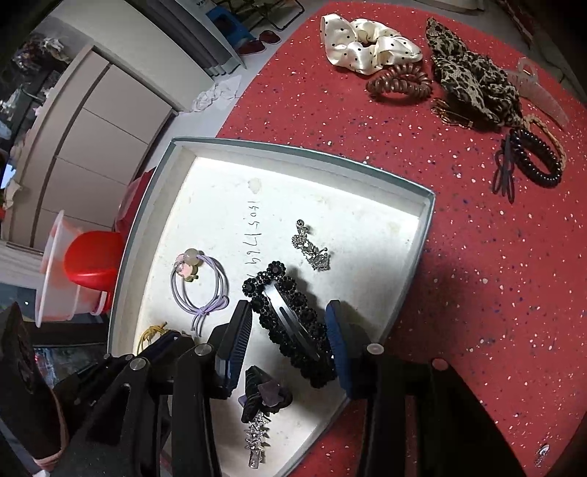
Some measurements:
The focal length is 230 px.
[request] Give an estimate of the distance between the white-floored tray @ (x=294, y=150) and the purple crystal clip @ (x=264, y=396). In cm, please.
[reply] 14.6 cm
[request] Which lies at a shorter distance from the camera: the purple crystal clip @ (x=264, y=396) or the point at (x=155, y=101)?
[reply] The purple crystal clip @ (x=264, y=396)
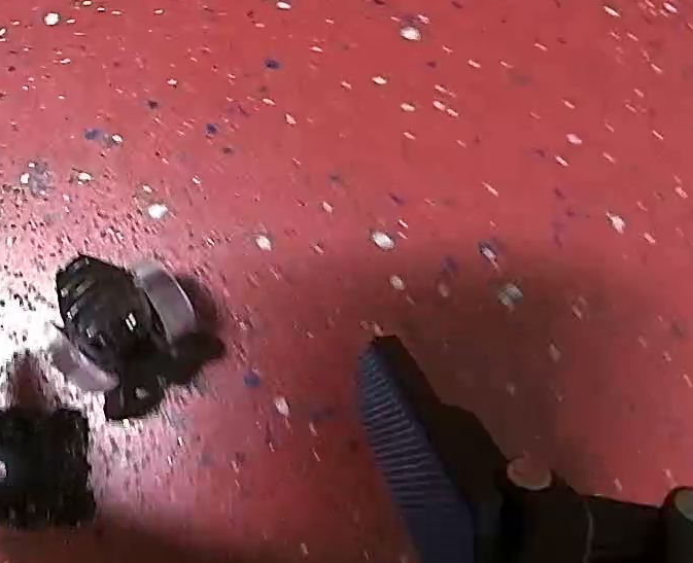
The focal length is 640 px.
[request] Give an estimate of the distance between the point at (x=526, y=34) and the point at (x=197, y=103). In cm, please.
[reply] 9.2 cm
[request] Which lies at a shorter distance from the camera: the point at (x=526, y=34) or the point at (x=136, y=536)?
[reply] The point at (x=136, y=536)
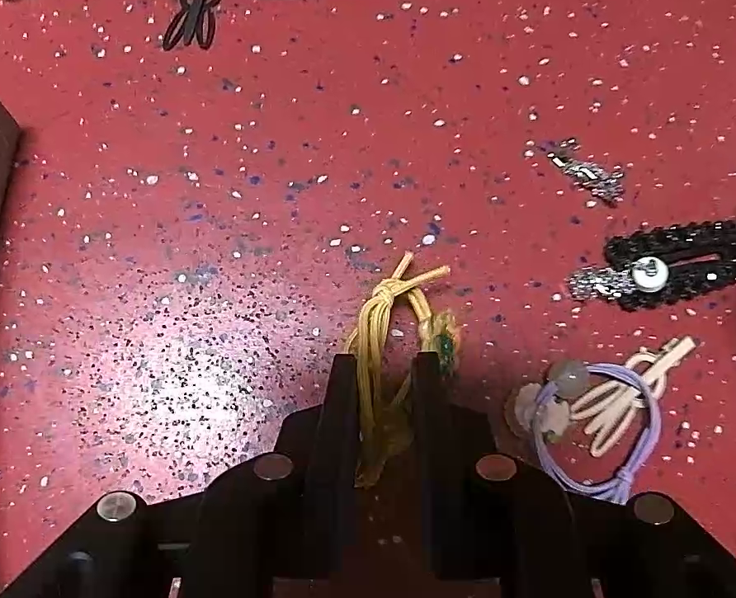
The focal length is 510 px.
[request] Give an estimate of the distance between the sparkly black barrette @ (x=680, y=263) and the red table @ (x=383, y=44). In cm, please.
[reply] 14.9 cm
[request] Which lies at a shorter distance from the camera: the point at (x=383, y=249) or the point at (x=489, y=54)?
[reply] The point at (x=383, y=249)
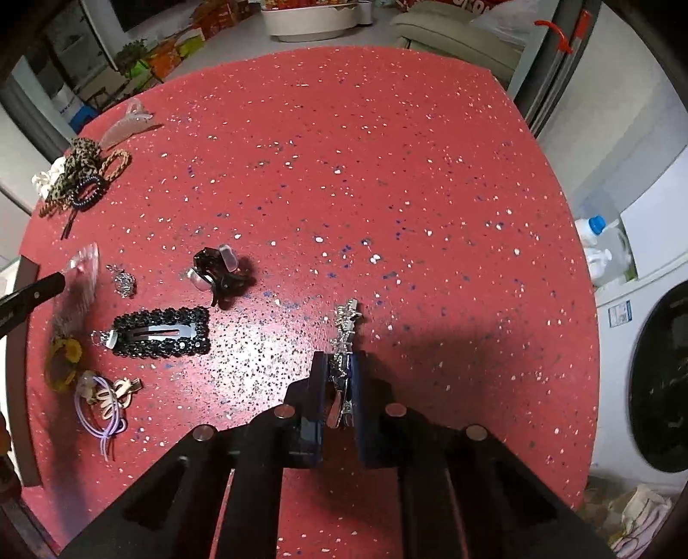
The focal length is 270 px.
[request] Give an estimate of the distance between the small silver brooch @ (x=123, y=279) and the silver star hair clip @ (x=347, y=320). In cm, please.
[reply] 16.4 cm
